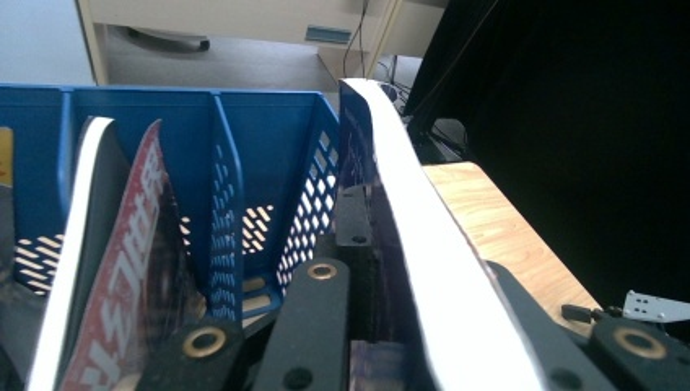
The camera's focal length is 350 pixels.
Tell me which of the spot at (57, 140) and the spot at (562, 17) sits nearer to the lens. the spot at (57, 140)
Looking at this photo, what's the depth of the spot at (287, 254)? Roughly is fine. Say it as you would aloud. forty centimetres
How far off is the spot at (550, 300) from whoever took this picture? Roughly is fine. Say it as you would aloud. fifty-nine centimetres
If I drew a straight line from the spot at (562, 17) to the spot at (217, 175), how long would it be? Roughly is fine. Say it as you would aloud. one hundred fifty-four centimetres
How much distance separates the camera from the spot at (217, 175)? Roughly is fine. Say it as you would aloud. twenty-seven centimetres
Range to the spot at (585, 72)? Roughly is fine. Say it as you would aloud. one hundred twenty-six centimetres
Estimate depth: the spot at (62, 269). Roughly is fine. Say it as you would aloud. fourteen centimetres
Distance, the spot at (62, 269) to the spot at (287, 254)? Roughly is fine. Say it as you would aloud. twenty-six centimetres
